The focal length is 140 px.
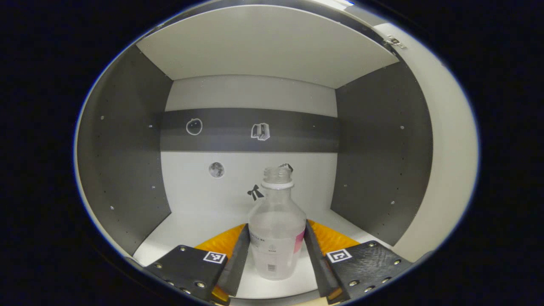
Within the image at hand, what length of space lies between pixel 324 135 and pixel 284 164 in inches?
5.73

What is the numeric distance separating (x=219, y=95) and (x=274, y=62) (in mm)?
162

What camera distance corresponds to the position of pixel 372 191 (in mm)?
235

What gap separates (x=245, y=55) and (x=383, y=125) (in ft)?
1.100

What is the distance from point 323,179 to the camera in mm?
371

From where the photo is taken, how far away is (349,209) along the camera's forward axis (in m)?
0.301

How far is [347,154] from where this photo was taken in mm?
328

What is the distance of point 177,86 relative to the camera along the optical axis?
0.261 meters

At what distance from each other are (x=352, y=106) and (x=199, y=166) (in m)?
0.433

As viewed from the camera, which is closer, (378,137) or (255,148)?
(378,137)

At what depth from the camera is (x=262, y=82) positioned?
304 mm

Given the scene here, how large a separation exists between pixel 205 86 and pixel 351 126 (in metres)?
0.402

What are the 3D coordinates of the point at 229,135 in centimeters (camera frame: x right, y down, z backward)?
(-10.1, -5.4, -30.8)

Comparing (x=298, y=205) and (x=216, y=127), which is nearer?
(x=216, y=127)

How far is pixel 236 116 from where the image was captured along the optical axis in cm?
30.5

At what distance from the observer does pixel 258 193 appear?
33.7 centimetres

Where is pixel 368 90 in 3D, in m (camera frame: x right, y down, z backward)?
(0.232, -0.176, -0.227)

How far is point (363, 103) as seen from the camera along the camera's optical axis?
0.253m

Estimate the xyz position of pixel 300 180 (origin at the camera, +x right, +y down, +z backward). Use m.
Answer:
(0.079, 0.077, -0.357)

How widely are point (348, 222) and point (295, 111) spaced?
375 mm

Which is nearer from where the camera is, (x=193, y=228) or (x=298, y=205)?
(x=193, y=228)
